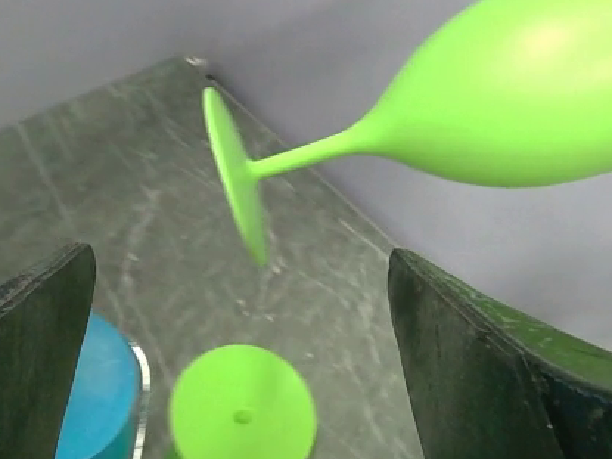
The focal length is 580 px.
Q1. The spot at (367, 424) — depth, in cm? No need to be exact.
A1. The range from the camera to the spot at (367, 424) is 72 centimeters.

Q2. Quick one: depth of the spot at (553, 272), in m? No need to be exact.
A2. The range from the camera to the spot at (553, 272) is 0.85 meters.

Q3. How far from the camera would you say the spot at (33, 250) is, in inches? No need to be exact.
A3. The distance from the camera to the spot at (33, 250) is 26 inches.

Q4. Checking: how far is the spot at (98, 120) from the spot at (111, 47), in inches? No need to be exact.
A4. Going straight from the spot at (98, 120) to the spot at (111, 47) covers 4 inches.

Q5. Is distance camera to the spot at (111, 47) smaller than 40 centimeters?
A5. no

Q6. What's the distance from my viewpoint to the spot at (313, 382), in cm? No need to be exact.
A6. The spot at (313, 382) has a depth from the camera of 72 centimeters.

